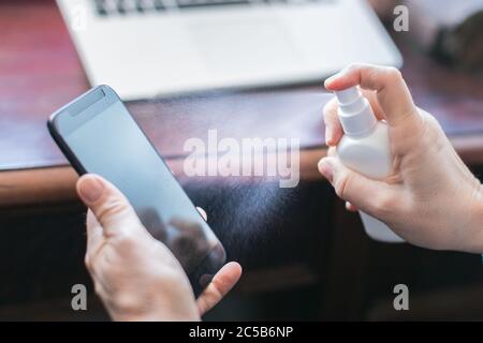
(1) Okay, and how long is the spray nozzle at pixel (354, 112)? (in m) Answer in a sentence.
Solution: In real life, the spray nozzle at pixel (354, 112) is about 0.036 metres long.
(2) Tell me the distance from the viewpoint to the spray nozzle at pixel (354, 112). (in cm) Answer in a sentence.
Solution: The distance from the camera to the spray nozzle at pixel (354, 112) is 85.7 centimetres.
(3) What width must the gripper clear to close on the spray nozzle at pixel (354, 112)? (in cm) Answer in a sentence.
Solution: Width-wise, the spray nozzle at pixel (354, 112) comes in at 2.4 centimetres.
